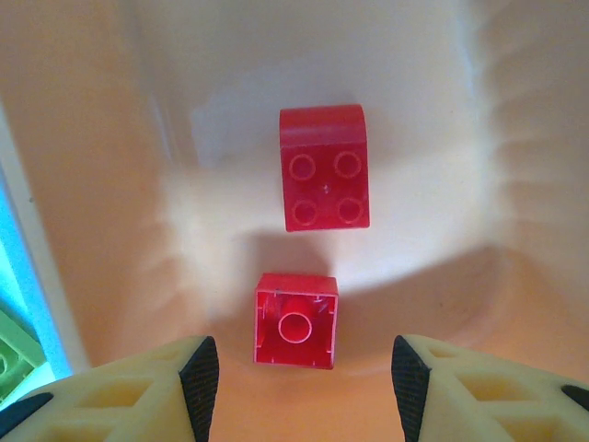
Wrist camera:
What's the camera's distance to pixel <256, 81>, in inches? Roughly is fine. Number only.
6
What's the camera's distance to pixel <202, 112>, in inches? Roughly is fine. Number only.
6
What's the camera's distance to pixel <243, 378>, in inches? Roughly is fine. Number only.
6
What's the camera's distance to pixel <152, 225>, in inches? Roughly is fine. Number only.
5
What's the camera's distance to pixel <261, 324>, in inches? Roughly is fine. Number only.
5
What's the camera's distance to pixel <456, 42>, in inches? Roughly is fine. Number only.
5
